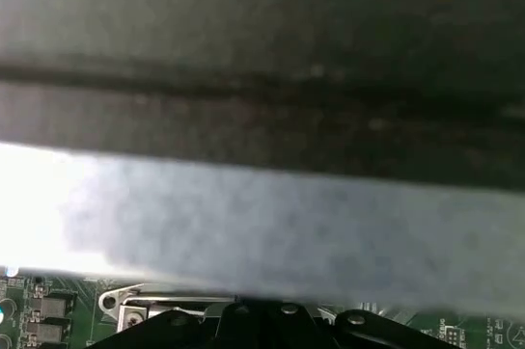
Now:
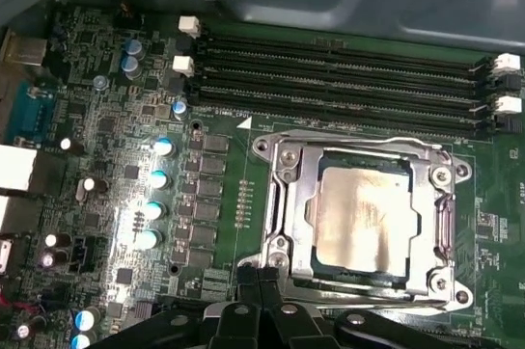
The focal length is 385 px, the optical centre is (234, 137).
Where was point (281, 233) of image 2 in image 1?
out of view
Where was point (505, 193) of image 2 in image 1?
hidden
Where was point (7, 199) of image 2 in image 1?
out of view
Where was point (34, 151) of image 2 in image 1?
out of view
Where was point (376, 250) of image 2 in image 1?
out of view
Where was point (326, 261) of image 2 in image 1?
out of view
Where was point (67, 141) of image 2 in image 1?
out of view
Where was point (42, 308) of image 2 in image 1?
out of view
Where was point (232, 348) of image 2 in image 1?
on the gripper
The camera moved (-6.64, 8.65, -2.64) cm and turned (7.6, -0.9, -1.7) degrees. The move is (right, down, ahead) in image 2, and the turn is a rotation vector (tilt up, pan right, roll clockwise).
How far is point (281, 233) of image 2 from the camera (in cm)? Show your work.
In image 1: out of view, so can't triangulate
Depth ≈ 16.8 cm
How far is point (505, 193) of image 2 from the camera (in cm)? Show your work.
In image 1: hidden, so can't triangulate
Depth ≈ 17.6 cm
